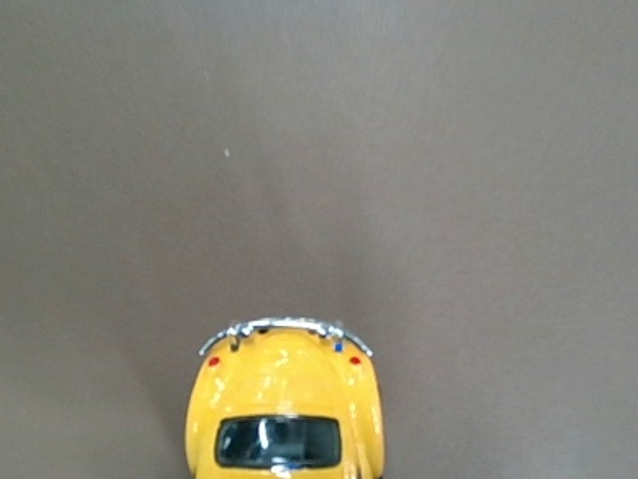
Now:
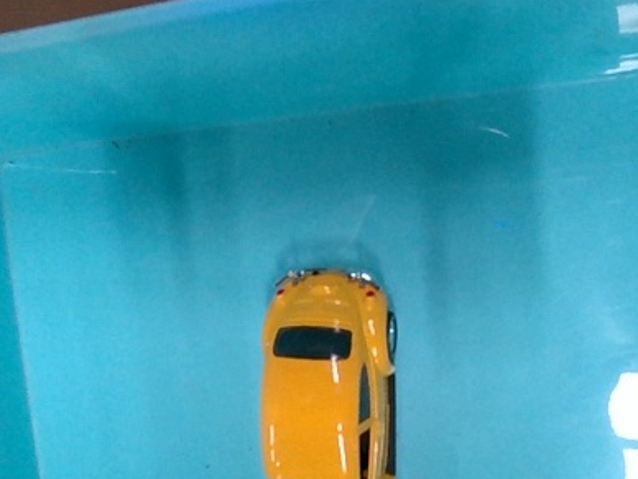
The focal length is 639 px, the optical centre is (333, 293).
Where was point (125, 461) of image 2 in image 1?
out of view
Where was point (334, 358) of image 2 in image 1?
moved
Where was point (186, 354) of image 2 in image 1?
out of view
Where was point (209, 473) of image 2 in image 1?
out of view
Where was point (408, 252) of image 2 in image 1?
out of view
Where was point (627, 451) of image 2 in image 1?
out of view
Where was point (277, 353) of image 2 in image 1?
moved
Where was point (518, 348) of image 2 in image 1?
out of view
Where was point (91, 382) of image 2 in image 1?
out of view
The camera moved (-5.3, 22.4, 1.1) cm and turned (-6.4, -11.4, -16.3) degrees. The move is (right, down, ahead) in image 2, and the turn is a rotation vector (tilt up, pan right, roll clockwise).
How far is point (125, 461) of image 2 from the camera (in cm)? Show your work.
In image 1: out of view, so can't triangulate
Estimated depth ≈ 27.2 cm
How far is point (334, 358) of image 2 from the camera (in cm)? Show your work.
In image 1: it moved, so can't triangulate
Estimated depth ≈ 20.8 cm
